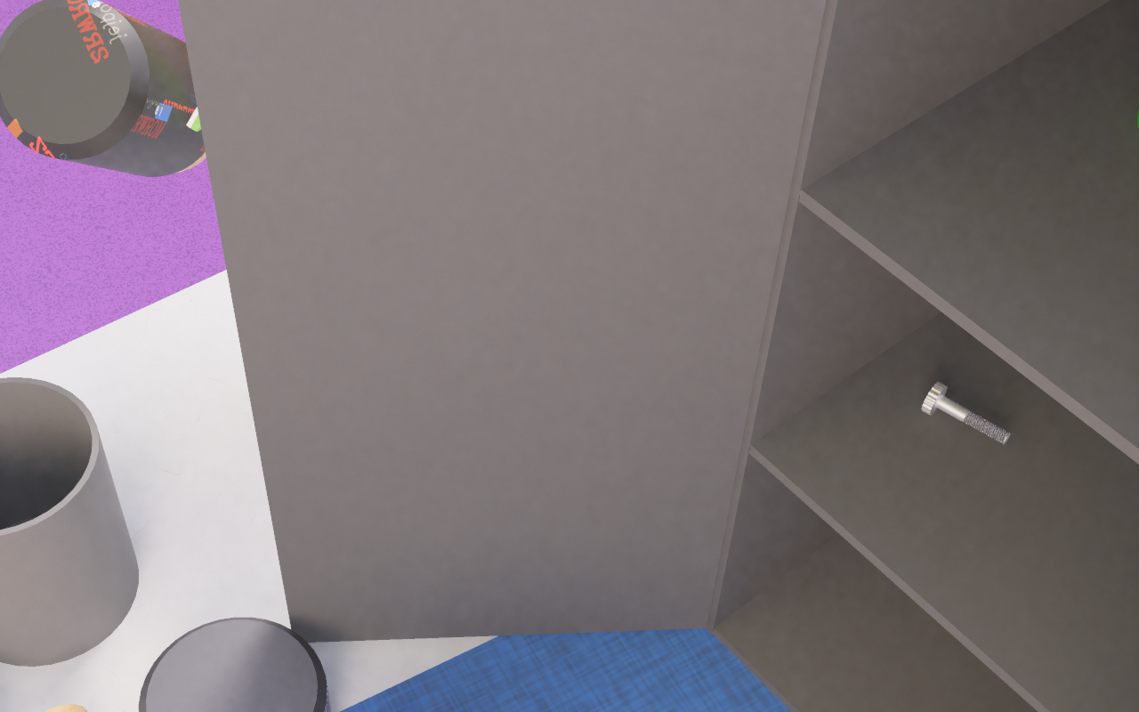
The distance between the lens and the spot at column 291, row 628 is 78.6 centimeters.
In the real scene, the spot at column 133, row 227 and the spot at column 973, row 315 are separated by 178.2 centimeters, point to point.
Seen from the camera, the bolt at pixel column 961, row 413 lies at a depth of 69.6 centimeters.
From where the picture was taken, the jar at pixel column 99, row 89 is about 67.2 centimeters away.
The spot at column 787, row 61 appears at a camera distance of 53.7 centimeters.
